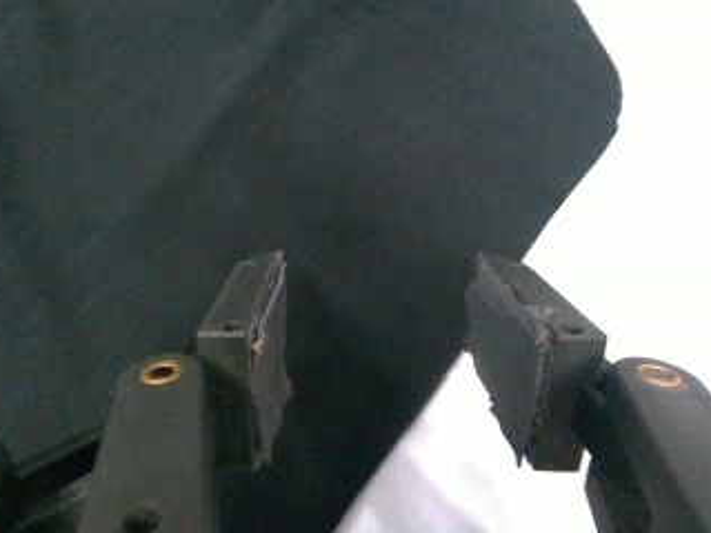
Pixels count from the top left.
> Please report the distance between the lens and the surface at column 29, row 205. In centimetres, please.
The surface at column 29, row 205 sits about 15.7 centimetres away.
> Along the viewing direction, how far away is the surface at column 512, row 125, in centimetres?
I'd say 17.4 centimetres.
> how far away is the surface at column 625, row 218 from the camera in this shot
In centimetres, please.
The surface at column 625, row 218 sits about 15.0 centimetres away.
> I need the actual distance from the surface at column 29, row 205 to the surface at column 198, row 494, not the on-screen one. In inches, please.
Best guess: 5.9 inches.
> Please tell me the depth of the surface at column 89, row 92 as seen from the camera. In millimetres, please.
It's roughly 172 millimetres from the lens.
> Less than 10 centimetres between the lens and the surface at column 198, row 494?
Yes
